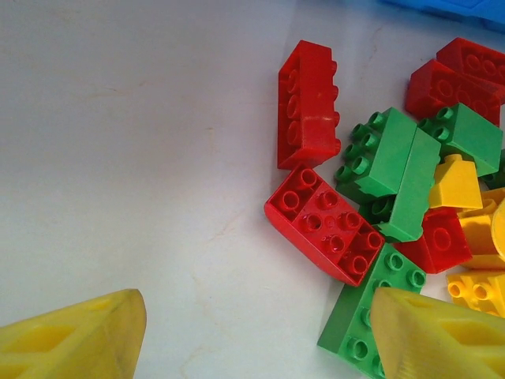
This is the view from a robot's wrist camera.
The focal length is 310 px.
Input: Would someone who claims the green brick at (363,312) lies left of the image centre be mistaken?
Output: Yes.
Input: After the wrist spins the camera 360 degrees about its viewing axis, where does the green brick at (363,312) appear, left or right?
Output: Right.
